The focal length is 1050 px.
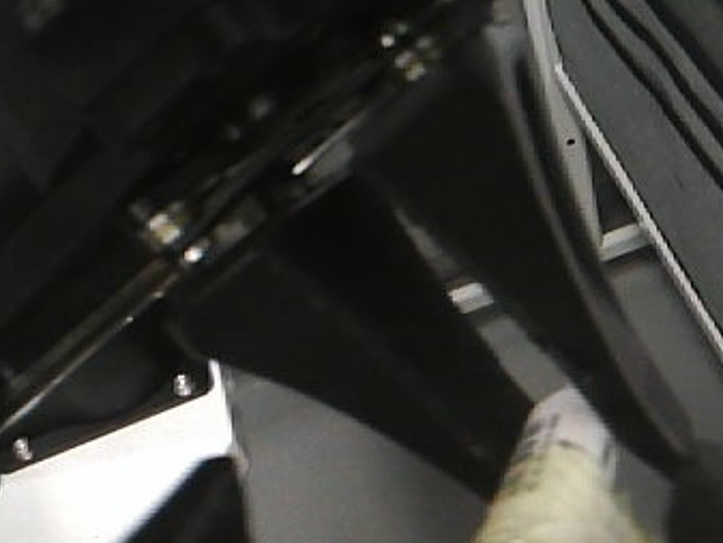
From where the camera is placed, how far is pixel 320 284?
0.464ft

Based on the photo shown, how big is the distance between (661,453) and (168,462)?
0.326 m

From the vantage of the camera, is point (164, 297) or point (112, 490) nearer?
point (164, 297)

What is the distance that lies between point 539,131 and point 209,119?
0.042m

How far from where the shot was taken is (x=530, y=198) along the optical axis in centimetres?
13.2

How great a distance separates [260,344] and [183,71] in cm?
4.2

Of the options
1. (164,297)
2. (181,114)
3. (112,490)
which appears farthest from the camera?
(112,490)

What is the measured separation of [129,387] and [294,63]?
1.121 feet

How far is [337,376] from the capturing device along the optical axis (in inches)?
5.79

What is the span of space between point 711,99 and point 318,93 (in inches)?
19.39

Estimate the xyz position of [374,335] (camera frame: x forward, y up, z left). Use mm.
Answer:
(143, -9, -2)

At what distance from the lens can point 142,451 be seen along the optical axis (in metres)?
0.444

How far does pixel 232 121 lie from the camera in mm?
134

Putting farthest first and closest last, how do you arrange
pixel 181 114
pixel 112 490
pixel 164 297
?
pixel 112 490, pixel 164 297, pixel 181 114

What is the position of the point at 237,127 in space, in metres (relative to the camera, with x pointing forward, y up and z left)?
(0.134, 0.018, 0.016)

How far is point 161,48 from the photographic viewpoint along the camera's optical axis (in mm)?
123

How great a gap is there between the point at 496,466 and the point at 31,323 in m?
0.071

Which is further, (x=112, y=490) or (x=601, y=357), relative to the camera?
(x=112, y=490)

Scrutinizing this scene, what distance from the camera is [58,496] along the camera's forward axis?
446mm

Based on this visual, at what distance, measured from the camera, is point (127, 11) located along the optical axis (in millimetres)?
124

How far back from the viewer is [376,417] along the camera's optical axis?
149 millimetres

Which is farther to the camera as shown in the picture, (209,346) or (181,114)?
(209,346)

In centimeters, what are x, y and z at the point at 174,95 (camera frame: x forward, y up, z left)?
(12.2, 2.0, 2.1)
